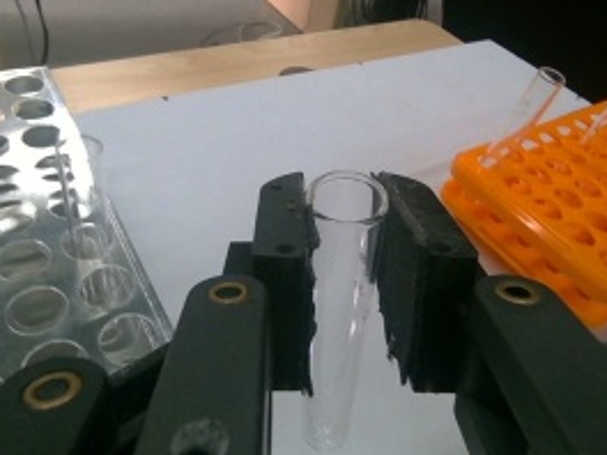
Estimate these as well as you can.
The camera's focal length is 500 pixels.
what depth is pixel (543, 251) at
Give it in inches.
11.2 inches
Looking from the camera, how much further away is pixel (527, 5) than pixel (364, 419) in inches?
37.1 inches
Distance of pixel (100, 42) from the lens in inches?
66.3 inches
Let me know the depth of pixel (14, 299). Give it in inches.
6.6 inches
